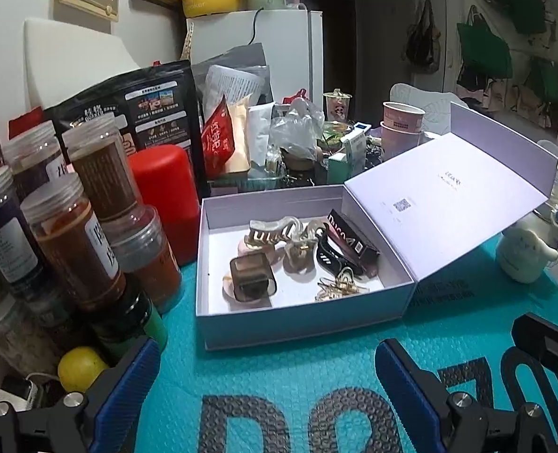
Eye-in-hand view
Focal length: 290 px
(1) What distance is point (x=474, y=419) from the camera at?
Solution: roughly 0.053 metres
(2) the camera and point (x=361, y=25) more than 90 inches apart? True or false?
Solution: true
